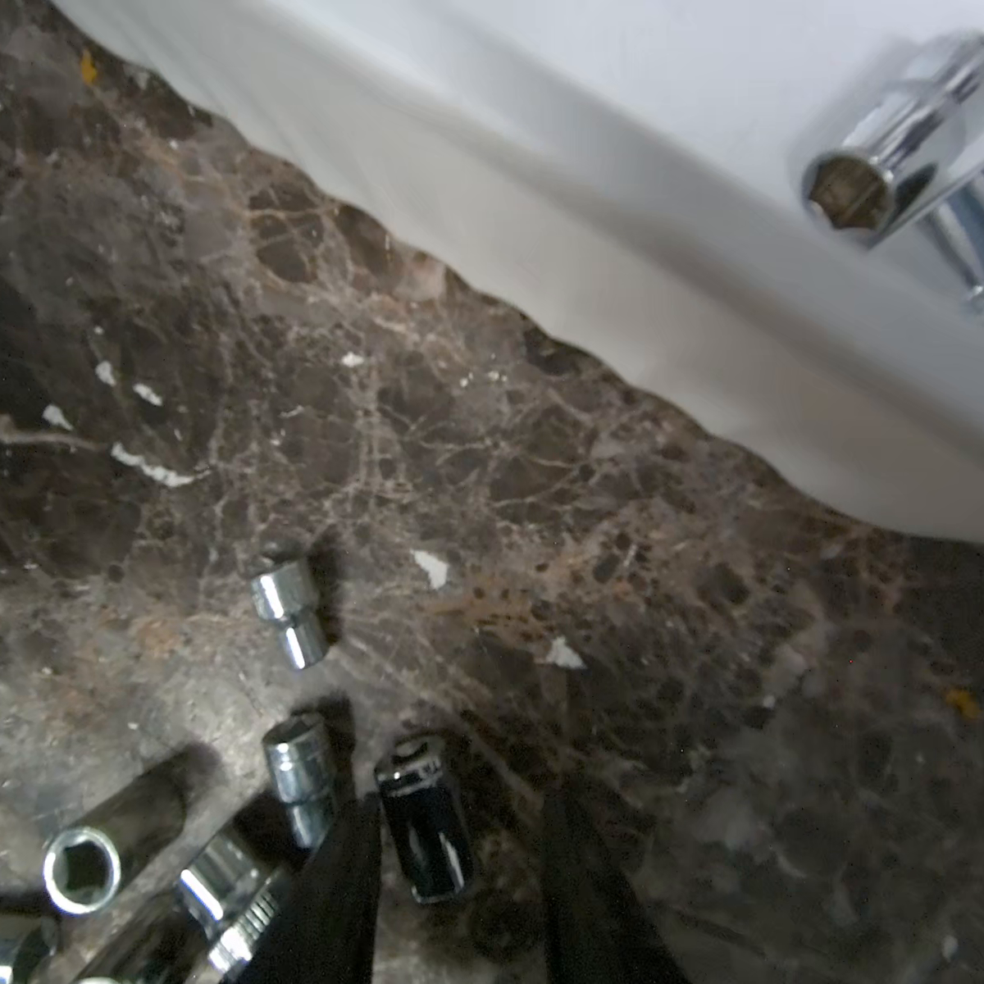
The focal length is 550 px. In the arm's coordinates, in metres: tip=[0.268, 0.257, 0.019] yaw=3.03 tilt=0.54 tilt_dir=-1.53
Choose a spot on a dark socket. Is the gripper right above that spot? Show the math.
Dark socket: at (426, 832)
Going straight down, the gripper lands at: (456, 818)
Offset right in the image ≈ -0.005 m
Offset up in the image ≈ -0.002 m
Image right, in the arm's axes = (cos(yaw), sin(yaw)) = (cos(3.03), sin(3.03)) = (-0.994, 0.111)
Image up, in the arm's axes = (-sin(yaw), cos(yaw)) = (-0.111, -0.994)
Move = offset right × image right + offset up × image up = -0.005 × (-0.994, 0.111) + (-0.002) × (-0.111, -0.994) = (0.005, 0.001) m
Goal = tip + move = (0.268, 0.257) + (0.005, 0.001) = (0.273, 0.258) m
Distance to move = √(0.005² + 0.001²) = 0.005 m
Lined up (within 0.02 m)? 0.005 < 0.02, so yes
